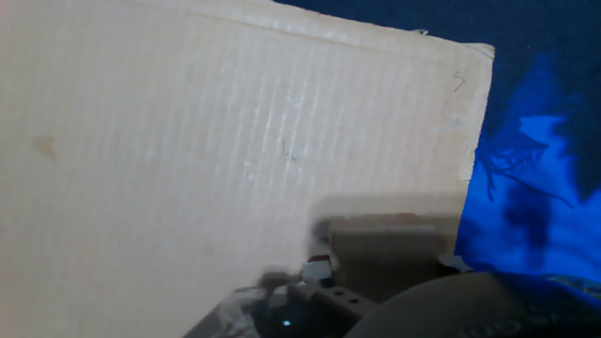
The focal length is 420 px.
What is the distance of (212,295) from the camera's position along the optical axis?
24.4 cm

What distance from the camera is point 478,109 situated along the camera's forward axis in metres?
0.242

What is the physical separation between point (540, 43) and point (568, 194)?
3.49 inches

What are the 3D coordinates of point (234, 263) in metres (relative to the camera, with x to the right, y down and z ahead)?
(-0.042, 0.053, 0.244)

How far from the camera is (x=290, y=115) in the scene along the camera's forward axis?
242 mm

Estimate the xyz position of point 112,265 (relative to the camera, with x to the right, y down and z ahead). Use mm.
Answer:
(-111, 53, 244)

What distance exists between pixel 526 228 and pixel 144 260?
0.221 meters

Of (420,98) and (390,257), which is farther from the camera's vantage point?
(420,98)

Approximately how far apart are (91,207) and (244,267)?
0.094m

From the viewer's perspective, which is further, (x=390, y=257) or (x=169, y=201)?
(x=169, y=201)

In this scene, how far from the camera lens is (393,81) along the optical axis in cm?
24.1

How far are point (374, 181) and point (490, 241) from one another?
0.077m

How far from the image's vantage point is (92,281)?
245mm

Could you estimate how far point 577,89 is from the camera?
246 mm

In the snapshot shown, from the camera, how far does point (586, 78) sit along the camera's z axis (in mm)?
245

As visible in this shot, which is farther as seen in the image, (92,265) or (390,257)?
(92,265)

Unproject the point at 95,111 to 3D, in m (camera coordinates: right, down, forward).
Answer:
(-0.120, -0.034, 0.243)

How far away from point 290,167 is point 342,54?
70 millimetres

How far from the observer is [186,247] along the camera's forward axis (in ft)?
0.801

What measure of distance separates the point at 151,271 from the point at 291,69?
14.1cm

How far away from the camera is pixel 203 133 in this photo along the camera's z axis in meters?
0.243
